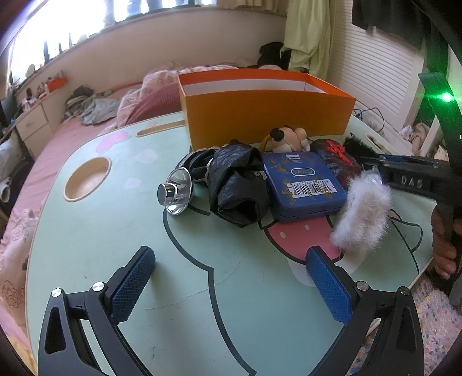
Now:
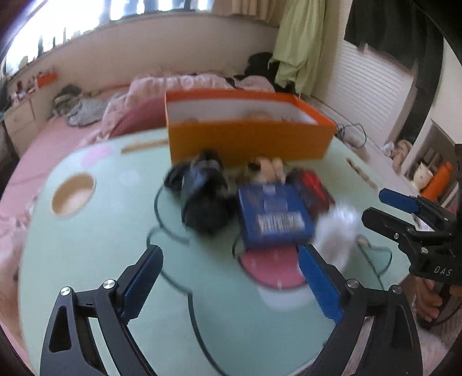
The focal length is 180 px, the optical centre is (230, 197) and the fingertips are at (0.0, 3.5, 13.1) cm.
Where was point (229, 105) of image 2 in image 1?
[245, 83]
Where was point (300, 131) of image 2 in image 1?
[320, 102]
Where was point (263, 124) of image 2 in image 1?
[283, 93]
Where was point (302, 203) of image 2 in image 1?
[330, 171]
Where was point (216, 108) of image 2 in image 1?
[233, 87]
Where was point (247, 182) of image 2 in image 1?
[271, 151]
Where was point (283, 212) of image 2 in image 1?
[313, 180]
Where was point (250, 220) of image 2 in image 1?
[279, 187]
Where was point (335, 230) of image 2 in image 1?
[369, 194]
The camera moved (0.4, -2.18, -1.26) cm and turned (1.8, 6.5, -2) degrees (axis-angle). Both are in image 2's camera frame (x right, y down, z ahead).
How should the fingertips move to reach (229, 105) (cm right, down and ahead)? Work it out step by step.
Same point in image 1: (245, 83)
Lens distortion: too large to triangulate
Estimated depth ≈ 27.3 cm
Right of the camera ≈ -0.2 cm
Down from the camera ≈ -15.4 cm
Offset = (right, down, depth) - fingertips = (-0.2, -15.4, 27.3) - (0.0, 3.5, 13.1) = (-0.2, -18.9, 14.2) cm
Would the fingertips close on that exact spot? no
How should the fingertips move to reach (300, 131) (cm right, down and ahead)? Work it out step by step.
Same point in image 1: (320, 102)
Lens distortion: too large to triangulate
Estimated depth ≈ 20.2 cm
Right of the camera ≈ 8.7 cm
Down from the camera ≈ -8.2 cm
Offset = (right, down, depth) - fingertips = (8.7, -8.2, 20.2) - (0.0, 3.5, 13.1) = (8.7, -11.7, 7.1) cm
Would the fingertips close on that exact spot? no
